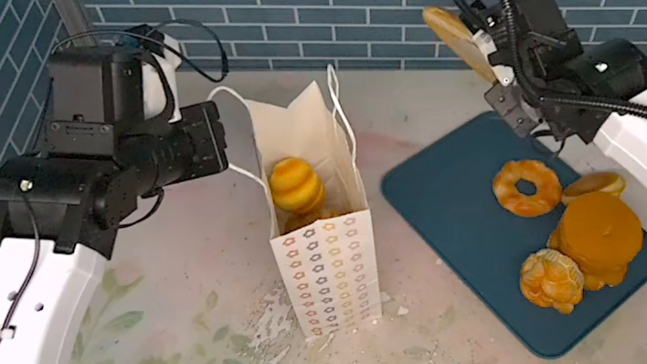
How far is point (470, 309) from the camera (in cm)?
95.0
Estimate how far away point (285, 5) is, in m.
1.18
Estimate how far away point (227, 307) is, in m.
0.95
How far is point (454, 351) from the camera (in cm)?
91.1
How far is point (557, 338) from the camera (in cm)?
91.1
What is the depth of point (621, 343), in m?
0.91
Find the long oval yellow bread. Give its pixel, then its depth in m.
(297, 192), 0.897 m
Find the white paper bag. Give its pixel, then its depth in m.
(322, 222), 0.724 m
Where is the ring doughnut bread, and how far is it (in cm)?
(549, 188), 104.7 cm
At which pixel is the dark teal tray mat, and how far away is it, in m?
(447, 187), 1.069 m
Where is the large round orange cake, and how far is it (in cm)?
(602, 232), 92.3 cm
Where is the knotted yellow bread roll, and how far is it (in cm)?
(551, 278), 89.3 cm
